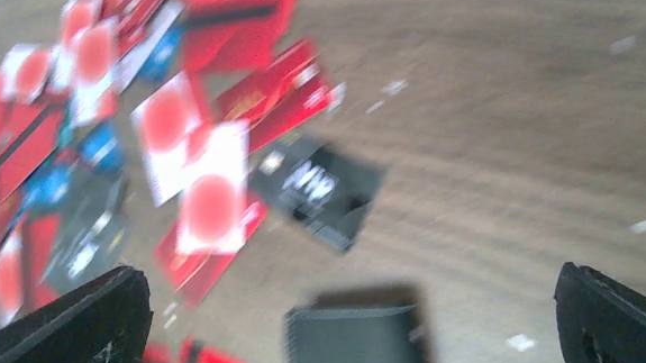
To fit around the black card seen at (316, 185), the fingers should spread 4.9 cm.
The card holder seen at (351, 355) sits 22.9 cm from the camera.
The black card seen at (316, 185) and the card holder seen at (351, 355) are 9.6 cm apart.
